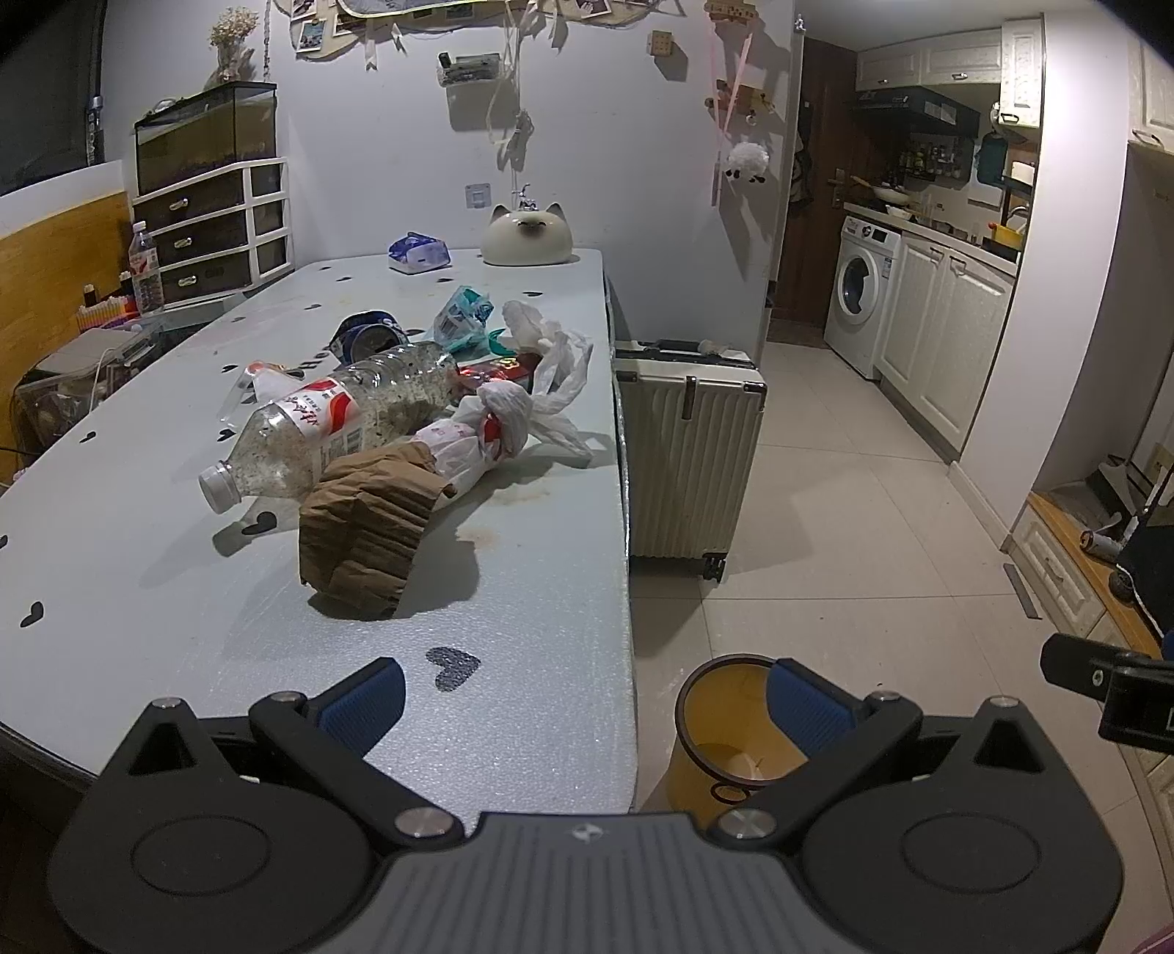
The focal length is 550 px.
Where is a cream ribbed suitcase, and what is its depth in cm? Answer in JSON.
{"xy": [690, 456], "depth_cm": 117.3}
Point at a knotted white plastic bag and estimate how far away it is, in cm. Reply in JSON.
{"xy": [507, 419], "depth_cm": 36.7}
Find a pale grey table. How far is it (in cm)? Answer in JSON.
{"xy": [147, 588], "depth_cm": 27.7}
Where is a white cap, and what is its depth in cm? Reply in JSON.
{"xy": [220, 487], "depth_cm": 30.5}
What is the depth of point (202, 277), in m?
0.877
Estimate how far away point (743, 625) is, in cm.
126.4
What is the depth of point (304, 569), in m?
0.272
